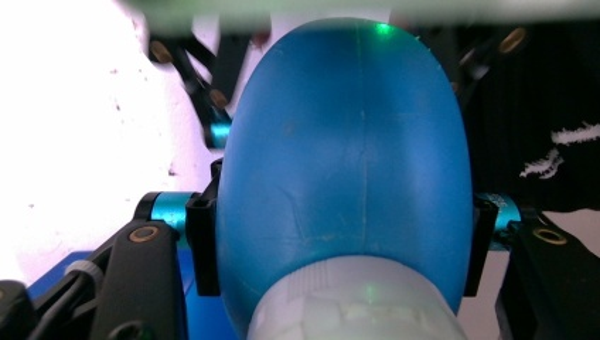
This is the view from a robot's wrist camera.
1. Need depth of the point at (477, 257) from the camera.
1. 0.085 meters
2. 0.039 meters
1. 0.085 meters
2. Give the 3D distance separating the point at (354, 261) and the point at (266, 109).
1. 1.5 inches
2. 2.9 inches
1. 1.5 inches
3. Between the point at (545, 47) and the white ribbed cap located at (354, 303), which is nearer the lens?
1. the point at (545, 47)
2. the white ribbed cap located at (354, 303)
2. the white ribbed cap located at (354, 303)
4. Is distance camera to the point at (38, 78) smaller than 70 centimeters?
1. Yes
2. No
1. Yes
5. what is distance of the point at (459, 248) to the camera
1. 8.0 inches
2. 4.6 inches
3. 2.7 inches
3. 2.7 inches
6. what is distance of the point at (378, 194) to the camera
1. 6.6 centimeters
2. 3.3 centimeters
1. 6.6 centimeters
